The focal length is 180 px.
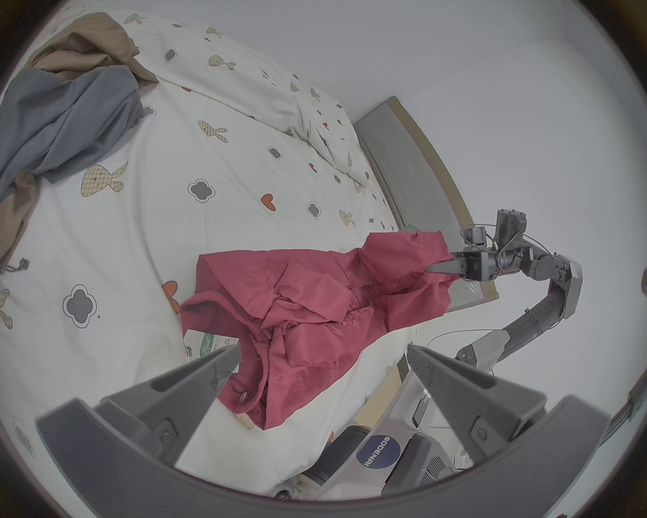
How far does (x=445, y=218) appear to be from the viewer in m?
0.889

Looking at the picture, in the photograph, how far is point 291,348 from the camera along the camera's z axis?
0.255m

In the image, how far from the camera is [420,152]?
93.0cm

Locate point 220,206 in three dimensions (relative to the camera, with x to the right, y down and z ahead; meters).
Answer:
(-0.180, -0.093, 0.282)

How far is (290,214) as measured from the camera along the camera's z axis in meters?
0.406

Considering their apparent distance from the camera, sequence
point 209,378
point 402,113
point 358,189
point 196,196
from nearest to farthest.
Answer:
point 209,378 → point 196,196 → point 358,189 → point 402,113

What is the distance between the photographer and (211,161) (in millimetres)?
289

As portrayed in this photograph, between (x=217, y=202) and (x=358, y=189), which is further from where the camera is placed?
(x=358, y=189)

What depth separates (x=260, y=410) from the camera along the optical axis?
0.185 metres

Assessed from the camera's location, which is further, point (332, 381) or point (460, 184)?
point (460, 184)

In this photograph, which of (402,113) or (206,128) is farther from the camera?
(402,113)

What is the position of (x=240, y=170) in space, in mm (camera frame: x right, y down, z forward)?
(-175, -189, 338)

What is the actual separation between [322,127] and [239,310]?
0.679 m

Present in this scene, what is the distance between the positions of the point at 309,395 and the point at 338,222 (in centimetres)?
45.3

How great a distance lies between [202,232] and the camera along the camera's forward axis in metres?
0.246

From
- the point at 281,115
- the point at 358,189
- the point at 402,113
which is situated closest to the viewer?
the point at 281,115

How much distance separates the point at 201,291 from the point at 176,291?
0.113 feet

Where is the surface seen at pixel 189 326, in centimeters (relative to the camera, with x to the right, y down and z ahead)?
(-15.3, 7.7, 16.8)

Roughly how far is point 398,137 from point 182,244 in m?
1.308

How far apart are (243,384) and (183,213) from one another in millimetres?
260

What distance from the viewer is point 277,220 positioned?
36.9 centimetres

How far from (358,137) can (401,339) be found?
134.5 cm

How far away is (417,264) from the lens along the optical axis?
0.276 m
